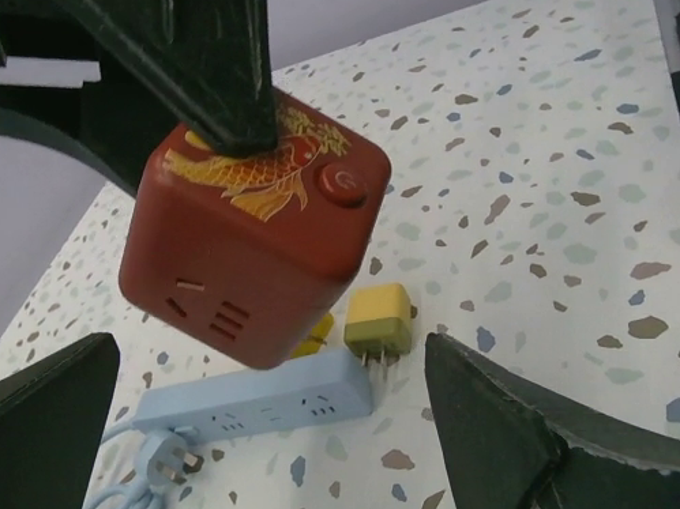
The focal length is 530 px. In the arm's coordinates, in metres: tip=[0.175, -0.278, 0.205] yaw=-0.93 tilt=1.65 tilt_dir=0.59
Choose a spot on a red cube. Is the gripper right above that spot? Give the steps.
Red cube: at (243, 251)
Spot straight below the gripper: (269, 343)
Error right in the image ≈ 0.014 m (measured parallel to the ground, though from here the point appears left of the landing spot)
Error up in the image ≈ 0.000 m
Image right, in the arm's axes = (cos(yaw), sin(yaw)) = (cos(-0.93), sin(-0.93)) = (0.598, -0.802)
Image up, in the arm's axes = (-sin(yaw), cos(yaw)) = (0.802, 0.598)
Move = error right * image right + error up * image up = 0.014 * (0.598, -0.802) + 0.000 * (0.802, 0.598) = (0.008, -0.011) m
New position = tip + move = (0.175, -0.278) + (0.008, -0.011) = (0.183, -0.289) m
Length of the move = sqrt(0.008^2 + (-0.011)^2) = 0.014 m
Lined up (within 0.02 m)? 0.014 < 0.02, so yes
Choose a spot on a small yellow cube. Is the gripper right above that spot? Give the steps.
Small yellow cube: at (379, 309)
Spot straight below the gripper: (269, 343)
Error right in the image ≈ -0.018 m (measured parallel to the ground, though from here the point appears right of the landing spot)
Error up in the image ≈ 0.147 m
Image right, in the arm's axes = (cos(yaw), sin(yaw)) = (cos(-0.93), sin(-0.93)) = (0.598, -0.802)
Image up, in the arm's axes = (-sin(yaw), cos(yaw)) = (0.802, 0.598)
Move = error right * image right + error up * image up = -0.018 * (0.598, -0.802) + 0.147 * (0.802, 0.598) = (0.107, 0.102) m
New position = tip + move = (0.175, -0.278) + (0.107, 0.102) = (0.282, -0.176) m
Length of the move = sqrt(0.107^2 + 0.102^2) = 0.148 m
Lined up (within 0.02 m)? 0.148 >= 0.02, so no
